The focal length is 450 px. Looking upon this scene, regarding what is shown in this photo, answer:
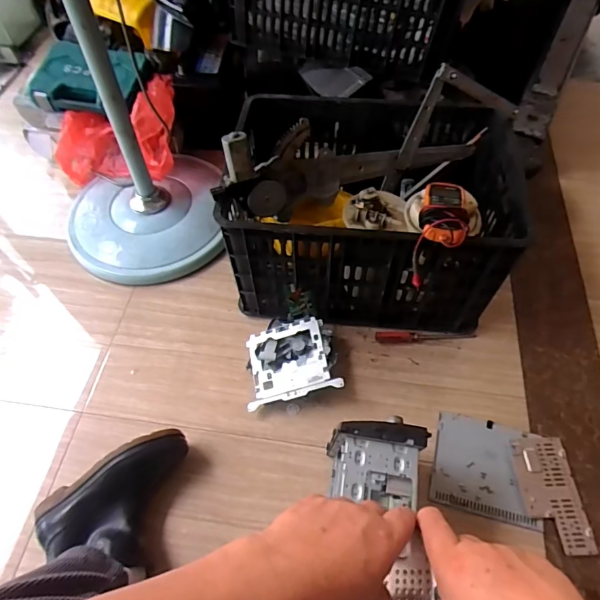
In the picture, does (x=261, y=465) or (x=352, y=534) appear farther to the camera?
(x=261, y=465)

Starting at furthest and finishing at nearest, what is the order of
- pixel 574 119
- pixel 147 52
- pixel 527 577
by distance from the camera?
pixel 574 119 > pixel 147 52 > pixel 527 577

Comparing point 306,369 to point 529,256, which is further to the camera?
point 529,256

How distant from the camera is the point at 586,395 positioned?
839 mm

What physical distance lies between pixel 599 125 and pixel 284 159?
3.462 ft

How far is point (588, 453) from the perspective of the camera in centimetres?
78.2

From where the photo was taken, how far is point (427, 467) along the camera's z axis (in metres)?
0.77

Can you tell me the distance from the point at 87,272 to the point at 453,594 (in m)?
0.99

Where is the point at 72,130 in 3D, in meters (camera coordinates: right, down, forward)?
(-0.566, -0.422, 1.130)

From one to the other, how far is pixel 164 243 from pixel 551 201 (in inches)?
36.03

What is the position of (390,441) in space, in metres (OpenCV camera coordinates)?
(0.118, 0.185, 0.591)

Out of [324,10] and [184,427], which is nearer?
[184,427]

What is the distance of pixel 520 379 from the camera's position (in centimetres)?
85.7

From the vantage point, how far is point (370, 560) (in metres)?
0.30

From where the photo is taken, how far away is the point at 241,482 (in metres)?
0.77

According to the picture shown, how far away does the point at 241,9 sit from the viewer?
100.4 cm

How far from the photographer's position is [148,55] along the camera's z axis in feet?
3.87

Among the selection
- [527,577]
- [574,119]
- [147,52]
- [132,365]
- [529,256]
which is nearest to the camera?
[527,577]

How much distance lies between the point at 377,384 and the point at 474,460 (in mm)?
207

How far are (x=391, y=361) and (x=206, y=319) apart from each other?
1.282 feet

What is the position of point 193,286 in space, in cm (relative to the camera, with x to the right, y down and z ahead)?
(-23.5, -3.1, 100.4)

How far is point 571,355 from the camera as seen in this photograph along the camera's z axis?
881mm

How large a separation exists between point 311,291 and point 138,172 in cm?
49.2
